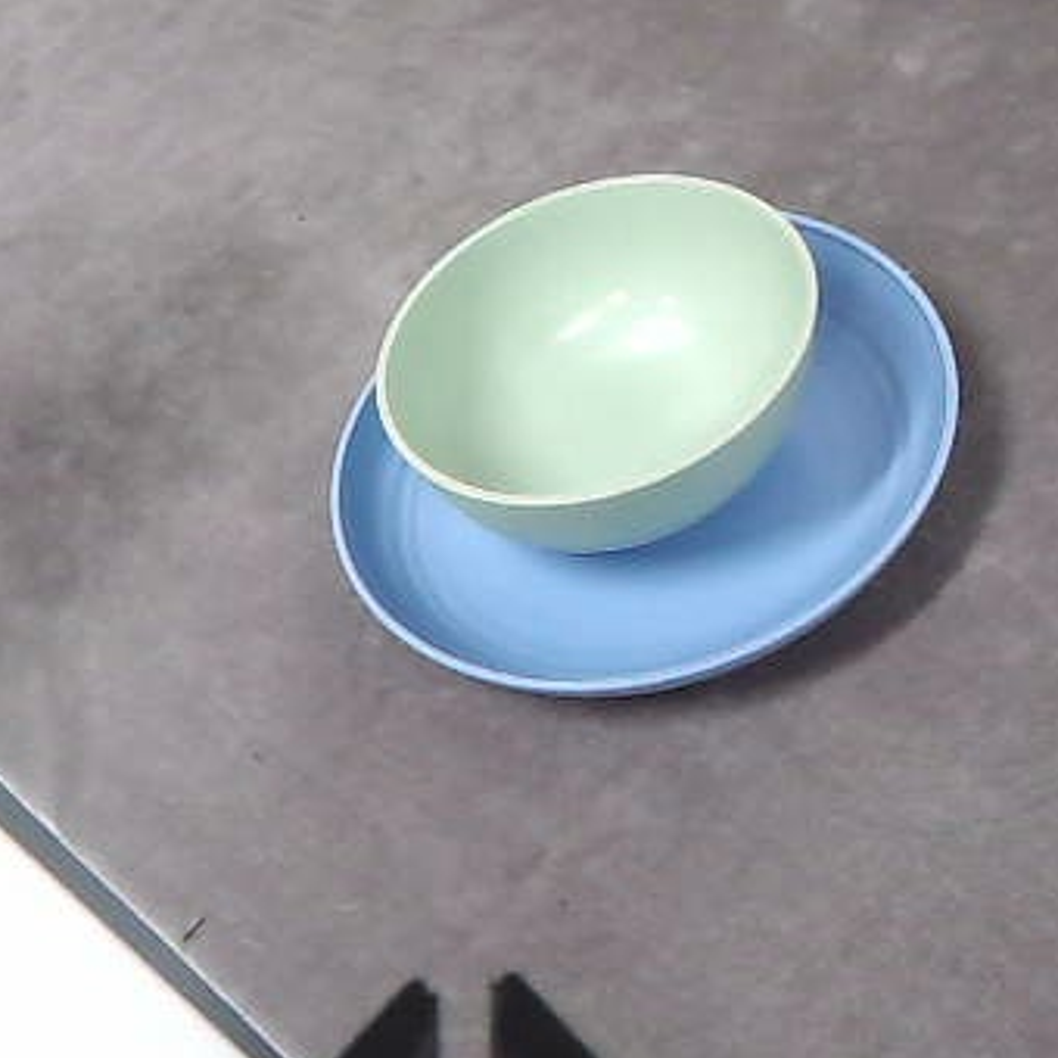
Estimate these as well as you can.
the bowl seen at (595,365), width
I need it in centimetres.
13.4 cm
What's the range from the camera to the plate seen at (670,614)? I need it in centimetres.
42.2 cm
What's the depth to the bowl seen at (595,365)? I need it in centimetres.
47.5 cm
